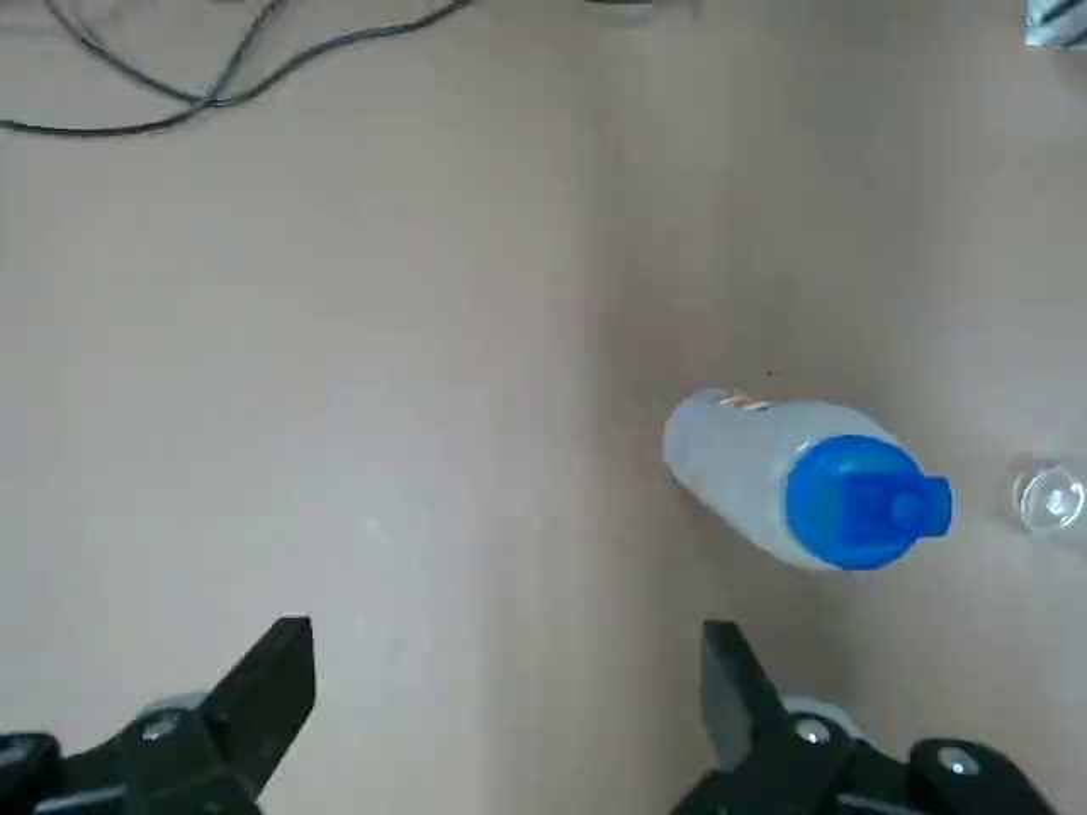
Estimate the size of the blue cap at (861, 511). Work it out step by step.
Physical span ~ 6.1 cm
Edge pixels: (828, 562), (903, 450)
Apparent span = sqrt((903 - 828)**2 + (562 - 450)**2) = 135 px
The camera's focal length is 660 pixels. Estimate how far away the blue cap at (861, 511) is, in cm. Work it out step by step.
Depth = focal length * physical span / apparent span = 660 * 6.1 / 135 = 29.8 cm
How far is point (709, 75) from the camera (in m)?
0.523
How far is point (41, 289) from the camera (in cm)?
52.0
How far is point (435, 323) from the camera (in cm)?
53.1
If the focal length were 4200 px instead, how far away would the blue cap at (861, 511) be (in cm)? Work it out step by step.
Depth = focal length * physical span / apparent span = 4200 * 6.1 / 135 = 189.8 cm
